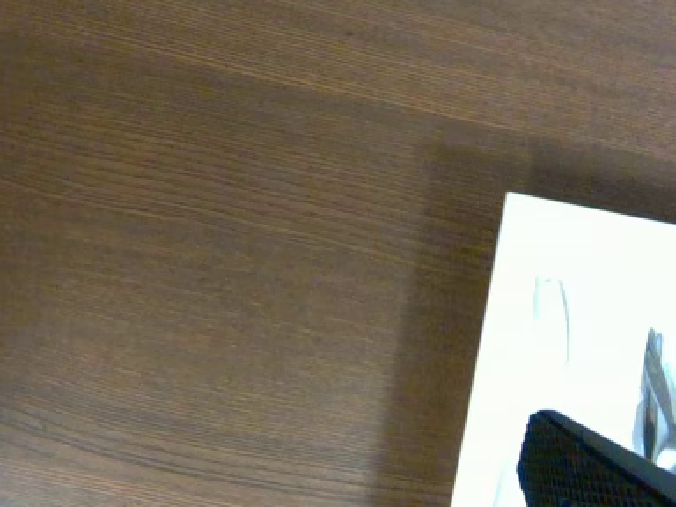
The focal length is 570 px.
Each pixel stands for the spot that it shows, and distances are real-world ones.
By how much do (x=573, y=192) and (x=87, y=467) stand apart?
0.37m

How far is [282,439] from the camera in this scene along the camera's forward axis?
377 millimetres

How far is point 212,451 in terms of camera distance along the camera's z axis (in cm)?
37.0

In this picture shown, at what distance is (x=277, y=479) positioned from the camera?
37.6 cm

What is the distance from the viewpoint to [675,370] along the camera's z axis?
1.355 ft

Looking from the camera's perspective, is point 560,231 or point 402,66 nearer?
point 560,231

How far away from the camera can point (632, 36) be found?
421 mm

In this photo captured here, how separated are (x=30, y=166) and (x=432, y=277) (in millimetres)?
279

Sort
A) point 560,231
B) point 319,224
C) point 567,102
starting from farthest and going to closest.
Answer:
point 567,102 → point 319,224 → point 560,231

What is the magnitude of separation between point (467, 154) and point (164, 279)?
220 millimetres

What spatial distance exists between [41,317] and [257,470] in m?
0.17

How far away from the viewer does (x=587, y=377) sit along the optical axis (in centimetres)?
40.6

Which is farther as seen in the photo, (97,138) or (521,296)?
(521,296)

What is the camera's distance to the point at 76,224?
36.0cm

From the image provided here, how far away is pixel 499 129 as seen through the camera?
0.40 metres

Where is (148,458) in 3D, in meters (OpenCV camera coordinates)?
(-0.124, 0.135, 0.364)

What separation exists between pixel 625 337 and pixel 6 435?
1.367 feet

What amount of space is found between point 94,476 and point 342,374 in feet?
0.58

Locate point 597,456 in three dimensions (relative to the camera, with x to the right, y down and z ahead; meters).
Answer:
(0.034, 0.027, 0.082)

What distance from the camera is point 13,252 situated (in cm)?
35.4

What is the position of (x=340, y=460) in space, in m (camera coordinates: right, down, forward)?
(0.000, 0.136, 0.382)

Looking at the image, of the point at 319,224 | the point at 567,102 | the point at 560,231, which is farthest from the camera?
the point at 567,102
